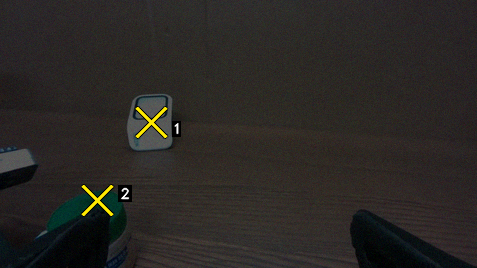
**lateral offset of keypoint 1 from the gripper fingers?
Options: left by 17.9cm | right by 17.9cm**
left by 17.9cm

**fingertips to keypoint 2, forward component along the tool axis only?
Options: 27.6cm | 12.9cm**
12.9cm

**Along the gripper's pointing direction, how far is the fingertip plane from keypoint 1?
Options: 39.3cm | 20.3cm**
39.3cm

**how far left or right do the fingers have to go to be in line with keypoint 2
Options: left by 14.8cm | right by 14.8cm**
left by 14.8cm

